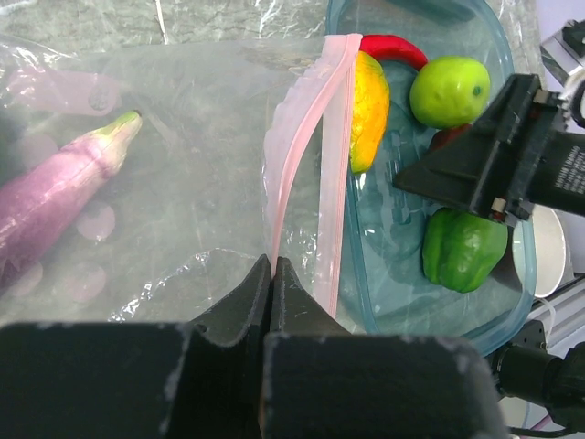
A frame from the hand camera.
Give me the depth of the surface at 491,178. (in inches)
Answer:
10.1
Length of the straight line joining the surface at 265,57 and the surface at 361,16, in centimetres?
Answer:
13.5
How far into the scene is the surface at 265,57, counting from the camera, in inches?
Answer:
13.1
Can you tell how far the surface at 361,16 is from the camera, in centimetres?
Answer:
38.9
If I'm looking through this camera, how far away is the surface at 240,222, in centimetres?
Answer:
31.5
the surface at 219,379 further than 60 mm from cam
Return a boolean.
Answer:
false
